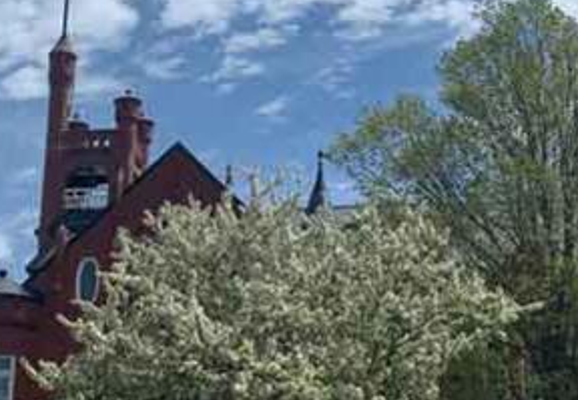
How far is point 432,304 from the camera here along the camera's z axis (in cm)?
1774

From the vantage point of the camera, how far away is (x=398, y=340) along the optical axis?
17.5 meters

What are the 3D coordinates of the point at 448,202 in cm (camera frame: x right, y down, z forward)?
(375, 4, 2913)

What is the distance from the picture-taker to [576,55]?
1157 inches

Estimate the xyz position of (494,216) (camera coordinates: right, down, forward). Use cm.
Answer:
(480, 37, 2882)

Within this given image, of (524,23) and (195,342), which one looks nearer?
(195,342)

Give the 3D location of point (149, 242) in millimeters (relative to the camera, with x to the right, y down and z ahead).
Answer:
(-2145, 653, 19258)

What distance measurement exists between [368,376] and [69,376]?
413cm

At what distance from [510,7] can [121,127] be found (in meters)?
24.8

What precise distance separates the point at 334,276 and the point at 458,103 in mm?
12798

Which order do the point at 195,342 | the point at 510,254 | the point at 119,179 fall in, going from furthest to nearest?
the point at 119,179 > the point at 510,254 > the point at 195,342

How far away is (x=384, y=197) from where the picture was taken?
94.9ft

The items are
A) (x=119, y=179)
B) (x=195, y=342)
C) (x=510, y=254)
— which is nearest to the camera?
(x=195, y=342)

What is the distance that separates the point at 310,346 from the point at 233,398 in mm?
1354

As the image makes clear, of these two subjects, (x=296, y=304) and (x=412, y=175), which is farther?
(x=412, y=175)

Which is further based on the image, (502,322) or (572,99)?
(572,99)

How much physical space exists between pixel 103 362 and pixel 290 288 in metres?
2.79

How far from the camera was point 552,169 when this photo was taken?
94.5 feet

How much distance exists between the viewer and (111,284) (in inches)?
734

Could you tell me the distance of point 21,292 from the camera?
4012cm

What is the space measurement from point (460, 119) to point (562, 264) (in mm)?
4483

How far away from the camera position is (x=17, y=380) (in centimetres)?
3911

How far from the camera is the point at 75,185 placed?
171 feet
